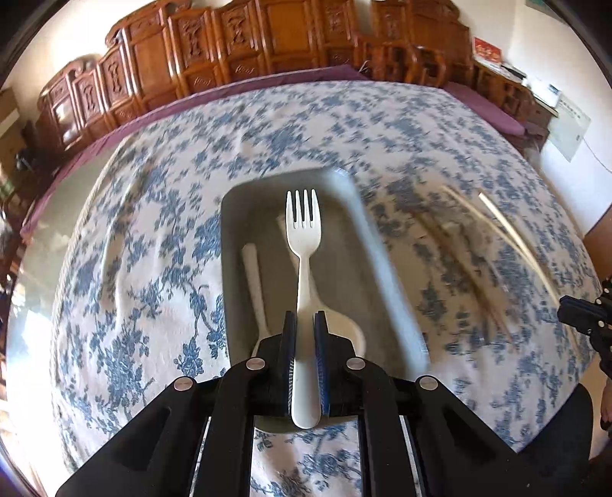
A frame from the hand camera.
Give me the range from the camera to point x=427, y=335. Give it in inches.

about 7.3 in

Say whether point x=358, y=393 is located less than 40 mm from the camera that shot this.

no

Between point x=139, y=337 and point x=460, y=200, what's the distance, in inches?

about 16.7 in

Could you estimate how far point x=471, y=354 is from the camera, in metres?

about 0.169 m

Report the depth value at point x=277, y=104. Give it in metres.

about 0.425 m

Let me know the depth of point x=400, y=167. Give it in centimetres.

about 29.6 cm

